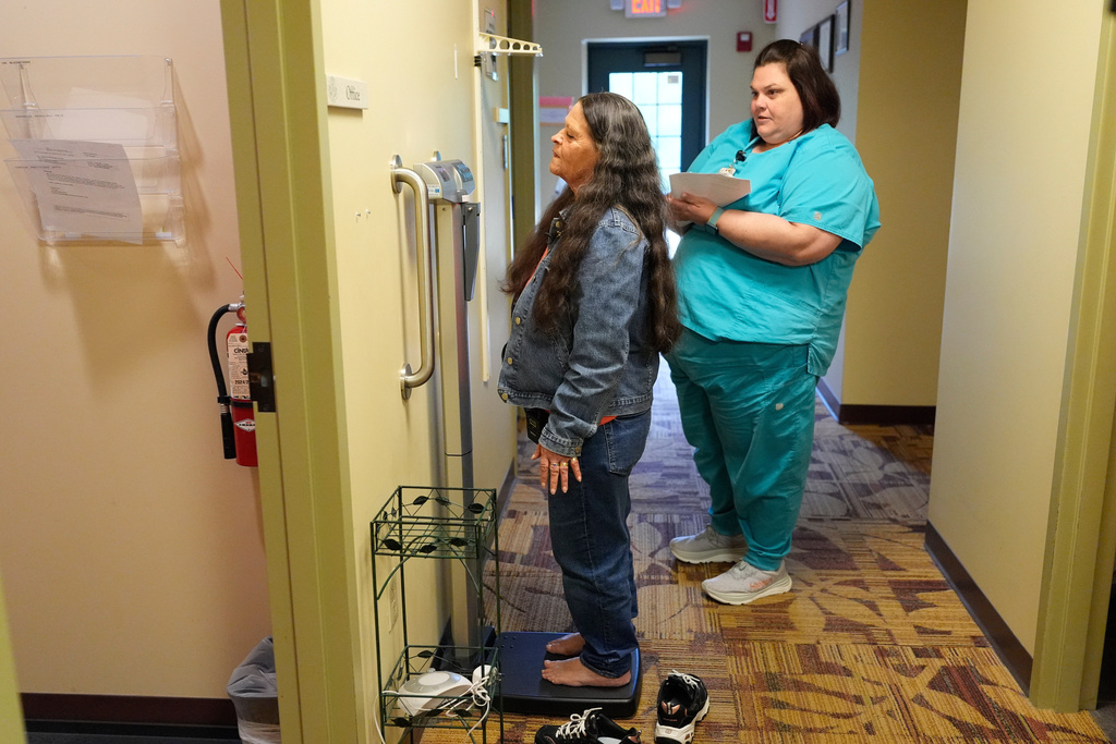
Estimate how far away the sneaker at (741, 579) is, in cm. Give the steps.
Edges: (704, 591), (786, 568)
Physical size across the line of sight ≈ 26.8 cm
Size in the image = √((786 - 704)² + (591 - 568)²) = 85 px
Focal length ≈ 990 px
Depth = focal length · physical size / size in the image = 990 · 26.8 / 85 = 312.1 cm
